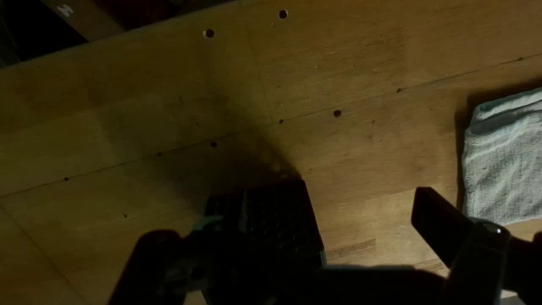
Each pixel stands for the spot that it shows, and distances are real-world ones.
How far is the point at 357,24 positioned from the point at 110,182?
1.192 ft

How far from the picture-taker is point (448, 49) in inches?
14.11

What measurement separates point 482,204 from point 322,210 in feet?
0.765

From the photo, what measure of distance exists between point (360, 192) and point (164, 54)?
0.313 meters

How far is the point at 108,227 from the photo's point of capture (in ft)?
1.464

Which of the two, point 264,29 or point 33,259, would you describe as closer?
point 264,29

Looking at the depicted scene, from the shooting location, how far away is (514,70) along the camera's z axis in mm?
375

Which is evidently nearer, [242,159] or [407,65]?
[407,65]

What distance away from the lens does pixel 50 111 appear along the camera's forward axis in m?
0.363

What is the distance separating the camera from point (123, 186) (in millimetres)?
415

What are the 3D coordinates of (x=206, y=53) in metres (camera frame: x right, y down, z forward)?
(-0.073, -0.112, 0.343)

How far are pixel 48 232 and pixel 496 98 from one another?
24.85 inches

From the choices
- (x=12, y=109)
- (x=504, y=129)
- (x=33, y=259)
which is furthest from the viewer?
(x=33, y=259)

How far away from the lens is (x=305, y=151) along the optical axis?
408mm

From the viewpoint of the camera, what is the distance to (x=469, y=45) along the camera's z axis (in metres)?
0.358

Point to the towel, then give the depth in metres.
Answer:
[506, 169], 0.427 metres

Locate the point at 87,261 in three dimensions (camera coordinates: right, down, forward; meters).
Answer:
(-0.281, 0.162, 0.473)

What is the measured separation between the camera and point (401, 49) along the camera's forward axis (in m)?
0.355
